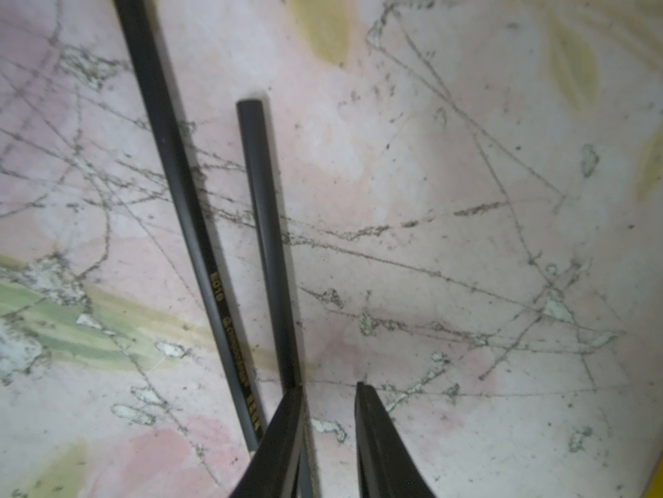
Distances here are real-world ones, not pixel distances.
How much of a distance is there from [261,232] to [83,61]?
0.065 meters

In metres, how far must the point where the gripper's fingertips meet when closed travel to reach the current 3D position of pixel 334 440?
0.029

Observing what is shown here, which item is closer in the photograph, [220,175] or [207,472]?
[220,175]

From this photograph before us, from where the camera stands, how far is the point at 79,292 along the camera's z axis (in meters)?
0.090

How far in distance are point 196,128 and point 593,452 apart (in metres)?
0.201

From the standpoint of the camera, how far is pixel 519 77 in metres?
0.085

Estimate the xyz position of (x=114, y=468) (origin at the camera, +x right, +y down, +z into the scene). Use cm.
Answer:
(-8.5, 8.0, 10.8)

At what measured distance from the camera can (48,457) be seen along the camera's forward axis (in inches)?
4.12

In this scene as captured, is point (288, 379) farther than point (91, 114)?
Yes

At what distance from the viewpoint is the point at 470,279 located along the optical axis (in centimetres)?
10.1

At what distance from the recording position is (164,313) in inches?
3.71

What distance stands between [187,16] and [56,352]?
109mm

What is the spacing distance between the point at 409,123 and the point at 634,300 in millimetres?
109

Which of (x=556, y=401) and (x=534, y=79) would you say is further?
(x=556, y=401)

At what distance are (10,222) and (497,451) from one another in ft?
0.640

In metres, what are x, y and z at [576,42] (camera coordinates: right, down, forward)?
(0.074, -0.058, 0.084)

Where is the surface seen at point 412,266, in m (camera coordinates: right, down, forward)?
(0.028, 0.005, 0.098)

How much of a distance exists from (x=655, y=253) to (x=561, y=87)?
70mm

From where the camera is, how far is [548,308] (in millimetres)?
107

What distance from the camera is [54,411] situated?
100 mm

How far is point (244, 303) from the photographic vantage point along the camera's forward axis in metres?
0.096

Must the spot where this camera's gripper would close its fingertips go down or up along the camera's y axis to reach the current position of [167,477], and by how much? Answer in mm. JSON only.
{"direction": "down", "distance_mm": 36}

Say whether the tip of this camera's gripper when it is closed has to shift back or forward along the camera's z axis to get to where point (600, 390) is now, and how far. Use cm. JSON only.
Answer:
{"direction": "forward", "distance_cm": 2.3}

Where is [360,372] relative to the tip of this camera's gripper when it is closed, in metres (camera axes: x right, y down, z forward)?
(0.012, -0.005, 0.011)

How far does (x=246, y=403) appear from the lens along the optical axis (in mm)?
99
